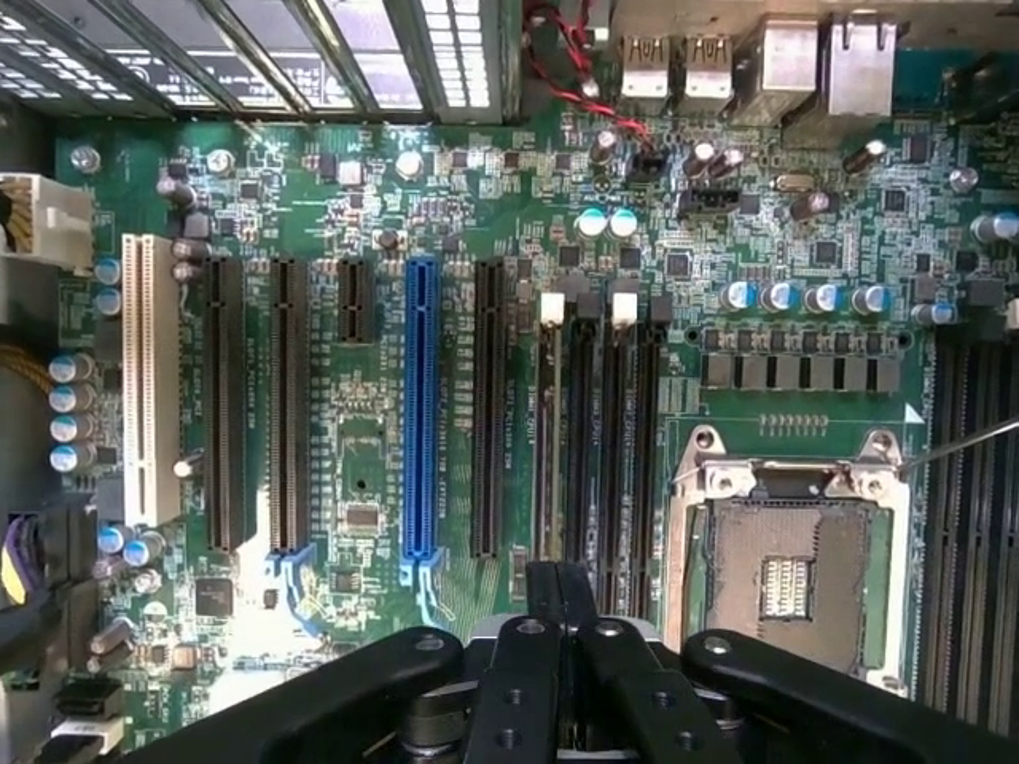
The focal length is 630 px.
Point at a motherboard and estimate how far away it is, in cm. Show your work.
Position in the image: (398, 365)
Edge pixels: (54, 431), (932, 371)
Size in the image = sqrt((932 - 54)^2 + (431 - 371)^2) = 880 px
True size: about 27.2 cm
Distance from the camera = focal length * true size / size in the image = 630 * 27.2 / 880 = 19.5 cm
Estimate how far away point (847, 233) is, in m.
0.193
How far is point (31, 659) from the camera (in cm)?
14.9
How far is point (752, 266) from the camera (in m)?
0.194
